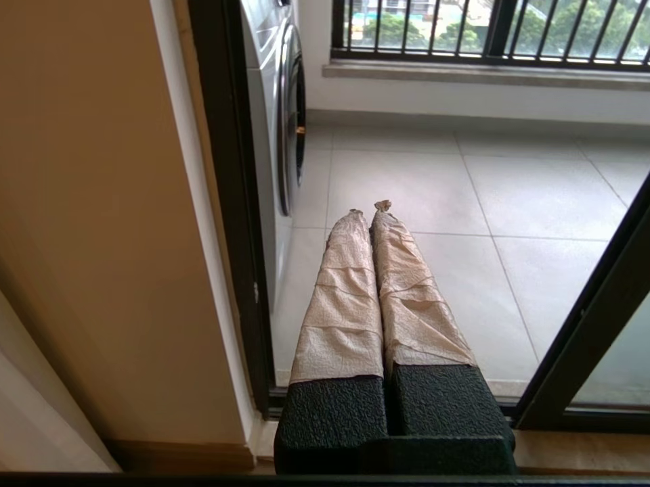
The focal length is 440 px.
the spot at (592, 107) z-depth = 2.09 m
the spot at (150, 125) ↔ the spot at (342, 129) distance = 1.78 m
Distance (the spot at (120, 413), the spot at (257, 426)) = 0.31 m
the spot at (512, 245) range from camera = 1.57 m
